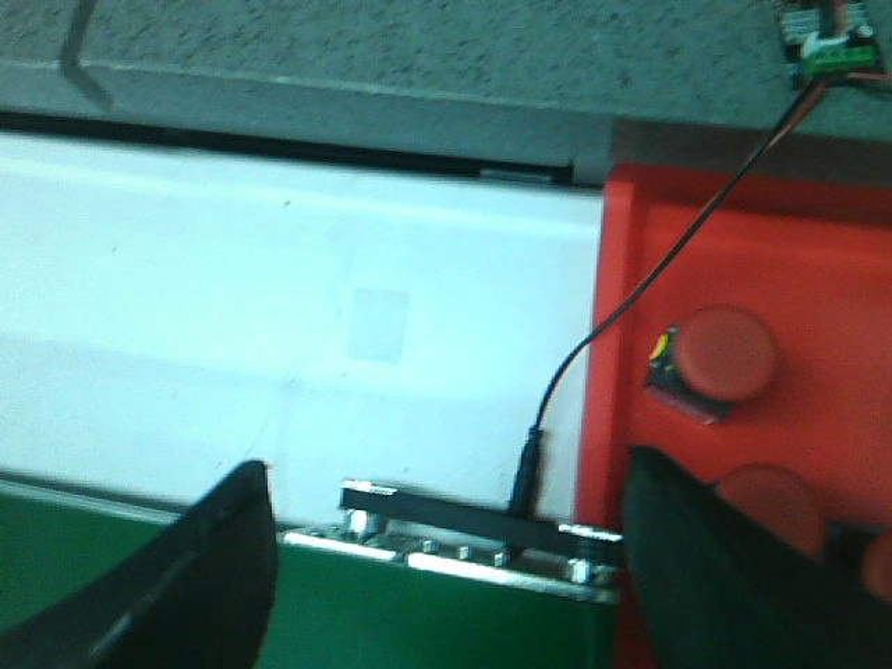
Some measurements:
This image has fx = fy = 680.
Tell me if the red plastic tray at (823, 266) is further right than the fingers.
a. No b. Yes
b.
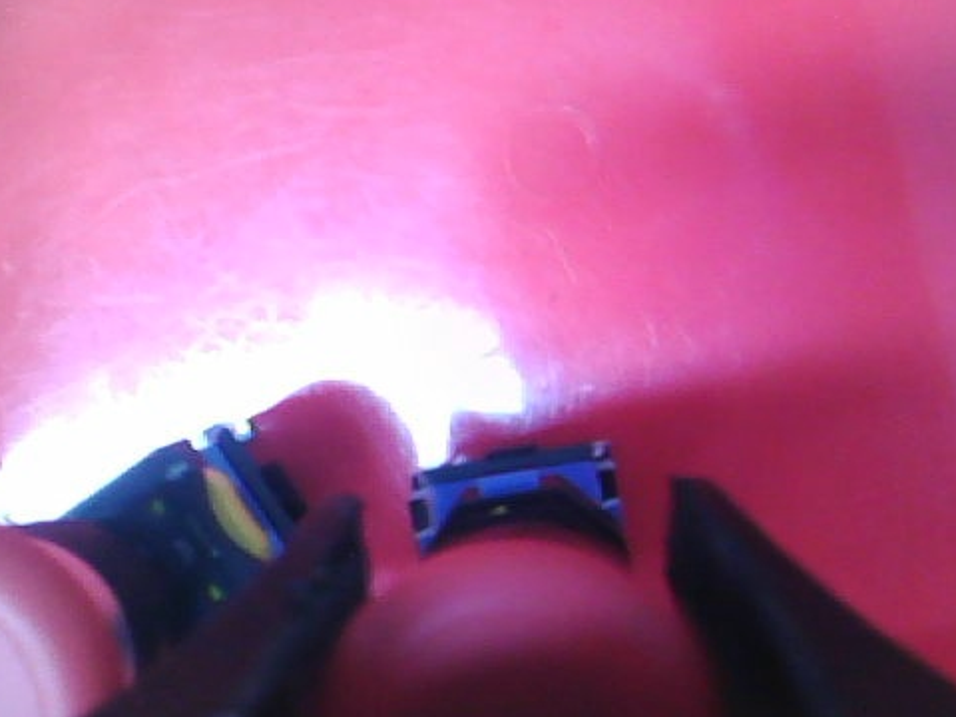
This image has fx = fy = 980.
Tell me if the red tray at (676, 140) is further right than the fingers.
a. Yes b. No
a.
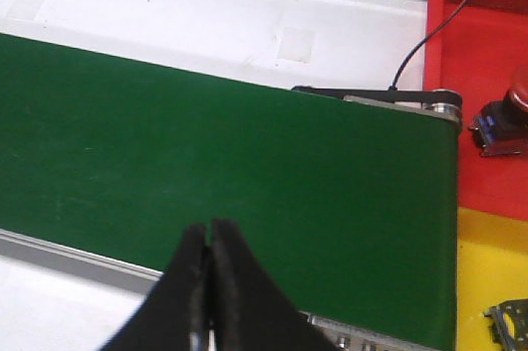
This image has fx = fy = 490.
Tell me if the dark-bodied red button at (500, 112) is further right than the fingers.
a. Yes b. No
a.
